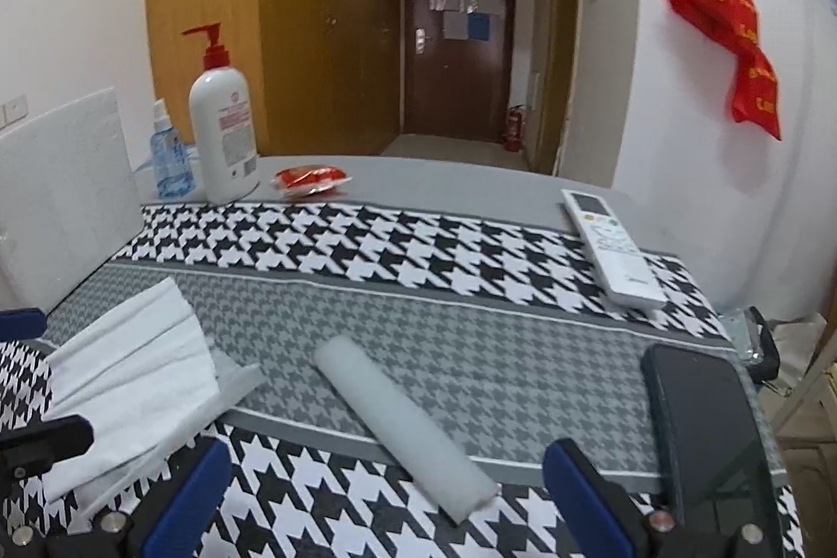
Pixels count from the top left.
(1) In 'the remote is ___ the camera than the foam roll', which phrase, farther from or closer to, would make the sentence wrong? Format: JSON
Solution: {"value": "closer to"}
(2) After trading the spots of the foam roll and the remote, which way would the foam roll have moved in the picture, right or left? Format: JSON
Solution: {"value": "right"}
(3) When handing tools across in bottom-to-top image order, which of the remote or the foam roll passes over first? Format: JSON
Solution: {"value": "the foam roll"}
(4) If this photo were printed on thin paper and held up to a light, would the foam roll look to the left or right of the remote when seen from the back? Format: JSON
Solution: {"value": "right"}
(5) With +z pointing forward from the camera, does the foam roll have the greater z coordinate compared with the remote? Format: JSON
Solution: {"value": "no"}
